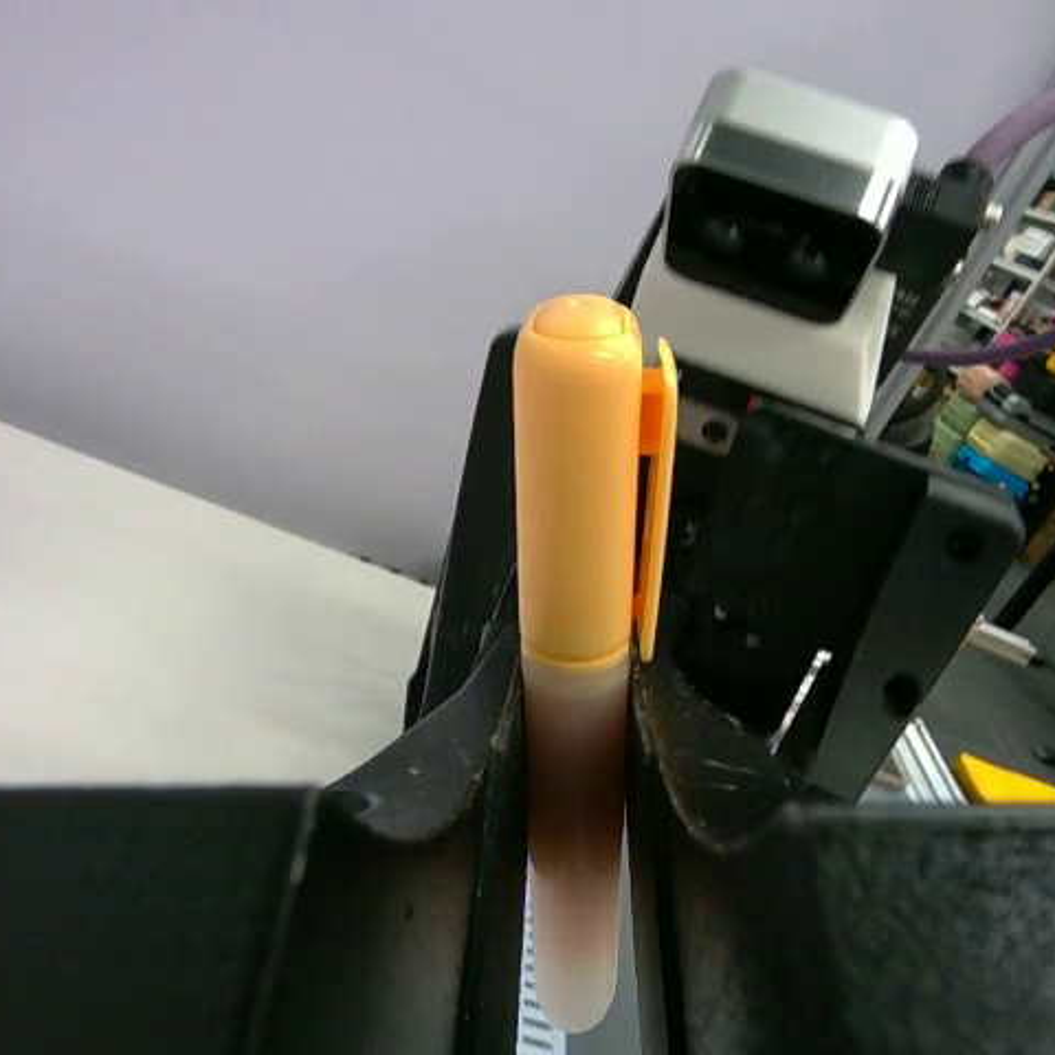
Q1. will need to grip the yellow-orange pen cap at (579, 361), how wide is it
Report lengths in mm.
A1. 13 millimetres

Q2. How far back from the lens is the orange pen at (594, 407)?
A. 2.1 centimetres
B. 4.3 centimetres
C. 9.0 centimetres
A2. C

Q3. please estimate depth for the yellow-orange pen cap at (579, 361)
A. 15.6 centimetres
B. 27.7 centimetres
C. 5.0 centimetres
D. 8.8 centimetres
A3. D

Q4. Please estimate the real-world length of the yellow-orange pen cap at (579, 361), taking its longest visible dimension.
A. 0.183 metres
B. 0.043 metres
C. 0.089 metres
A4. B

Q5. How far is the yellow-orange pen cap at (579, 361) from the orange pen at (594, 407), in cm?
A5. 0.5 centimetres

